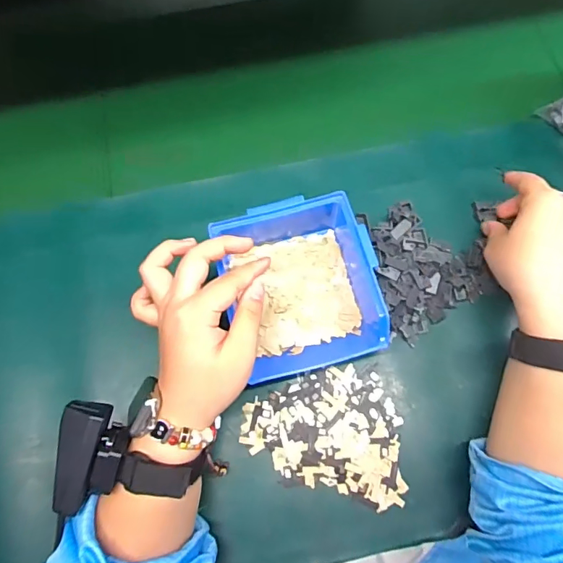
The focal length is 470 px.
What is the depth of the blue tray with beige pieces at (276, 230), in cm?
40.3
